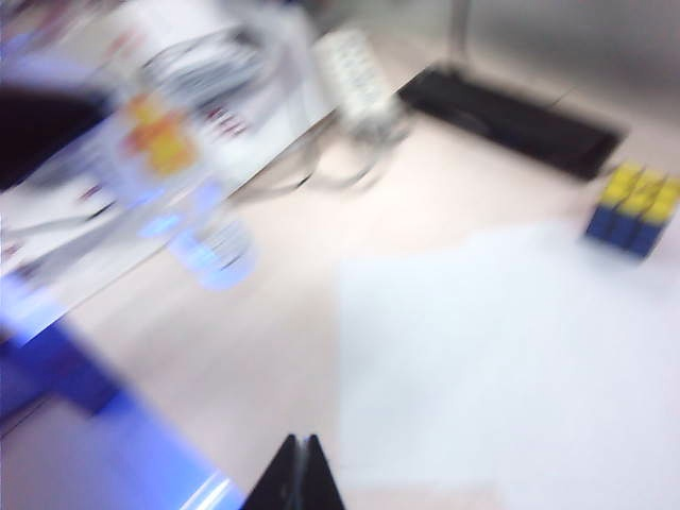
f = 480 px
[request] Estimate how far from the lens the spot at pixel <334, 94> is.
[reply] Around 23.4 inches.
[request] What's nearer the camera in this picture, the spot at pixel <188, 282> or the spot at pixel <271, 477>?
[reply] The closer one is the spot at pixel <271, 477>.
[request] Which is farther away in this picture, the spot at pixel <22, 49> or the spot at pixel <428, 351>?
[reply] the spot at pixel <428, 351>
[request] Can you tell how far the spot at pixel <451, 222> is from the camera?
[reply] 19.4 inches, roughly.
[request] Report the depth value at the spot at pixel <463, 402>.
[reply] I'd say 14.9 inches.
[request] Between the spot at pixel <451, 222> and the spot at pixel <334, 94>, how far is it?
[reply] ~9.0 inches
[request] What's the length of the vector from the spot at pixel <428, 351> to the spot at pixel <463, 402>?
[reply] The distance is about 2.0 inches.
